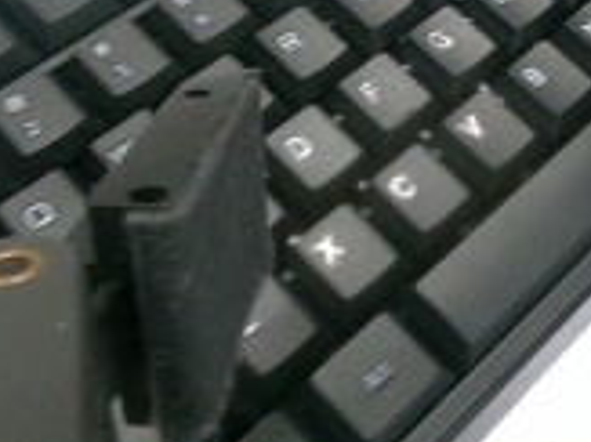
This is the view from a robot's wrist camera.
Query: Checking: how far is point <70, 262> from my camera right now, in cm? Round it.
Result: That's 8 centimetres.
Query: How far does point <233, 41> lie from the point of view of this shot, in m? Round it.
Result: It's roughly 0.16 metres from the lens.
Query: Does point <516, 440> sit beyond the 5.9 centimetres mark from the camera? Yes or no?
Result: Yes.
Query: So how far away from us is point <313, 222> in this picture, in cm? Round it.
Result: Close to 14 centimetres.
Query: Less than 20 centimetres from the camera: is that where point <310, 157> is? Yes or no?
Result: Yes.
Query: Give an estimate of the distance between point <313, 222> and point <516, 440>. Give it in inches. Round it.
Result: Around 2 inches.
